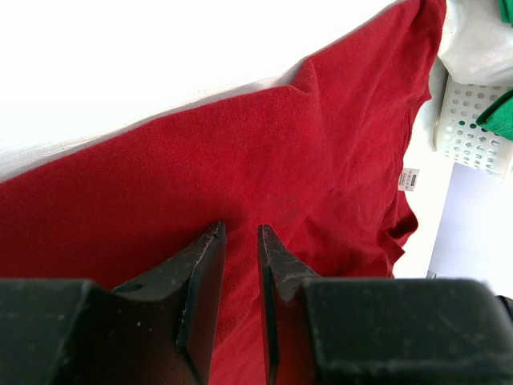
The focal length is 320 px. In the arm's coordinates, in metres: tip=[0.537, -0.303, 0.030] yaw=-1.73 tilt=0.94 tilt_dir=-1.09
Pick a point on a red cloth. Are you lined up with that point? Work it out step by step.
Red cloth: at (301, 156)
Where the gripper would land if lowered vertically: (234, 228)
Error right in the picture ≈ 0.045 m
Error up in the picture ≈ 0.027 m
Picture right, in the arm's axes = (cos(yaw), sin(yaw)) = (cos(-1.73), sin(-1.73)) = (-0.159, -0.987)
Picture up, in the arm's axes = (-sin(yaw), cos(yaw)) = (0.987, -0.159)
Move = error right × picture right + error up × picture up = 0.045 × (-0.159, -0.987) + 0.027 × (0.987, -0.159) = (0.019, -0.049) m
Target = tip + move = (0.537, -0.303) + (0.019, -0.049) = (0.556, -0.352) m
Length of the move = √(0.019² + (-0.049)²) = 0.053 m
Lined up (within 0.02 m)? 0.053 ≥ 0.02, so no
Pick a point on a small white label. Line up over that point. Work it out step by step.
Small white label: at (409, 180)
Where the gripper would land if lowered vertically: (234, 228)
Error right in the picture ≈ 0.272 m
Error up in the picture ≈ -0.046 m (measured parallel to the ground, though from here the point appears above the landing spot)
Picture right, in the arm's axes = (cos(yaw), sin(yaw)) = (cos(-1.73), sin(-1.73)) = (-0.159, -0.987)
Picture up, in the arm's axes = (-sin(yaw), cos(yaw)) = (0.987, -0.159)
Move = error right × picture right + error up × picture up = 0.272 × (-0.159, -0.987) + (-0.046) × (0.987, -0.159) = (-0.089, -0.261) m
Target = tip + move = (0.537, -0.303) + (-0.089, -0.261) = (0.448, -0.564) m
Length of the move = √((-0.089)² + (-0.261)²) = 0.276 m
Lined up already (within 0.02 m)? 0.276 ≥ 0.02, so no
